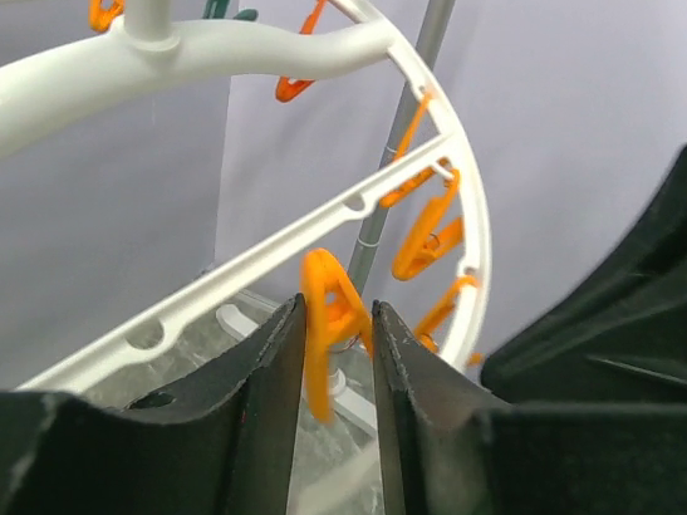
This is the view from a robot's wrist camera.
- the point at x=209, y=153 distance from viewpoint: 70 centimetres
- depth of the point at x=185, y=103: 60 centimetres
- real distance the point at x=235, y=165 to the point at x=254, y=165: 3 centimetres
